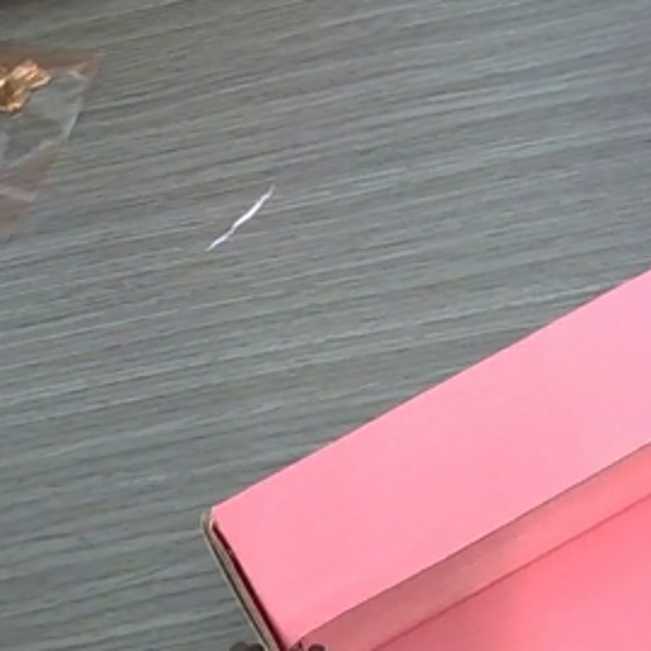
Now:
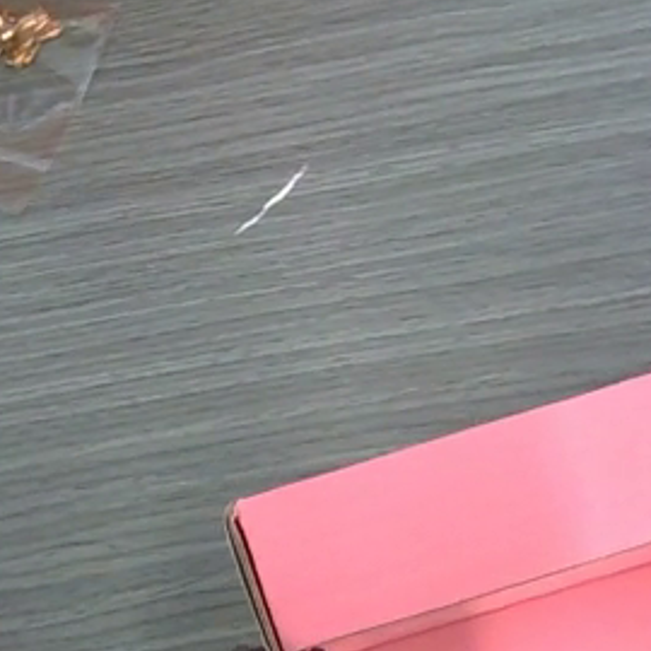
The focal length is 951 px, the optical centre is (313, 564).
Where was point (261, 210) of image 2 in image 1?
[230, 229]
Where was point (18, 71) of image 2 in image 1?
[9, 116]
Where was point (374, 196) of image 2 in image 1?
[337, 212]
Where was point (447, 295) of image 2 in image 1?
[404, 298]
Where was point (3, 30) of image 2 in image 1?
out of view
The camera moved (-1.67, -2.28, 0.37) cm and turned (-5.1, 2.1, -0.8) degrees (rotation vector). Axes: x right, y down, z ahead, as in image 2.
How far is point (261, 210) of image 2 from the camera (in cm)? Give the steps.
Same point in image 1: (230, 229)
Lens distortion: small
With the camera's turn undone = (230, 229) rotated by (5.1, -2.1, 0.8) degrees = (197, 128)
Parallax in y = 128 − 210 = -82 px
Pixels from centre = 128 − 564 = -436 px
Depth = (focal length × move down − pixels from centre × move ahead) ÷ parallax = (951 × (-2.28) − (-436) × 0.37) ÷ (-82) = (-2168.28 − (-161.32)) ÷ (-82) = -2006.96 ÷ (-82) = 24.5 cm
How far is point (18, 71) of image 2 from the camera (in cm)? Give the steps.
Same point in image 1: (9, 116)
Lens distortion: small
With the camera's turn undone = (9, 116) rotated by (5.1, -2.1, 0.8) degrees = (-38, -4)
Parallax in y = -4 − 71 = -75 px
Pixels from centre = -4 − 564 = -568 px
Depth = (focal length × move down − pixels from centre × move ahead) ÷ parallax = (951 × (-2.28) − (-568) × 0.37) ÷ (-75) = (-2168.28 − (-210.16)) ÷ (-75) = -1958.12 ÷ (-75) = 26.1 cm
